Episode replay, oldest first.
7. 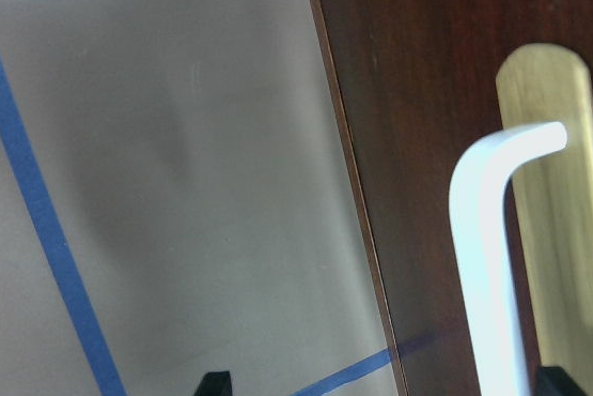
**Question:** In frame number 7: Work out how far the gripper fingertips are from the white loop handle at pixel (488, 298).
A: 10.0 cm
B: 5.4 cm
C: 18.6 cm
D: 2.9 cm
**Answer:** B

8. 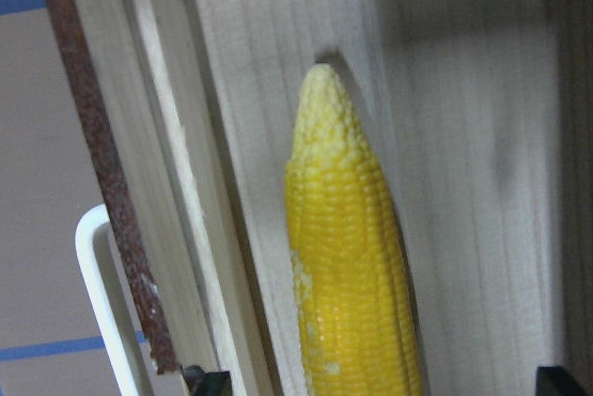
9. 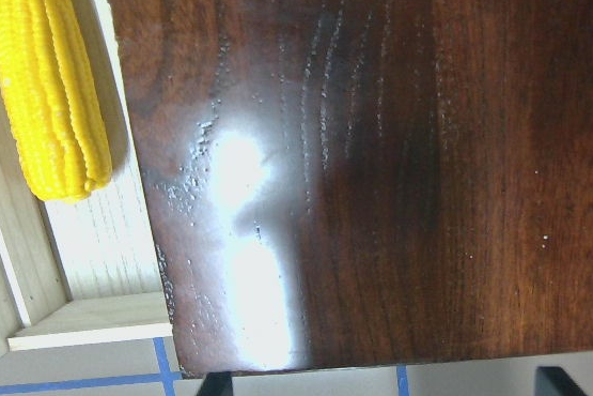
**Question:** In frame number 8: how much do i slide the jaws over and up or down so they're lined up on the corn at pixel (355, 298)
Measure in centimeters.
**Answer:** Left by 0.8 cm and up by 1.9 cm.

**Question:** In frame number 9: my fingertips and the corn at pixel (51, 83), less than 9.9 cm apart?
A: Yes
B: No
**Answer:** B

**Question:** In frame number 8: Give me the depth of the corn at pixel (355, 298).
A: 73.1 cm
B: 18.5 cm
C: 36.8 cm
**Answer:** B

